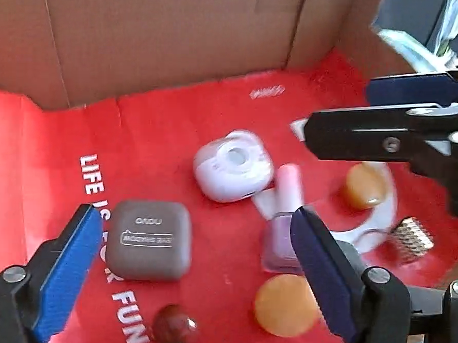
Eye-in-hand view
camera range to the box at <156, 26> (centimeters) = 23
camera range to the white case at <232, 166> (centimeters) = 21
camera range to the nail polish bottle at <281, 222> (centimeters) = 19
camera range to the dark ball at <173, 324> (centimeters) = 14
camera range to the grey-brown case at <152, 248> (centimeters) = 17
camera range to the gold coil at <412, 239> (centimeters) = 18
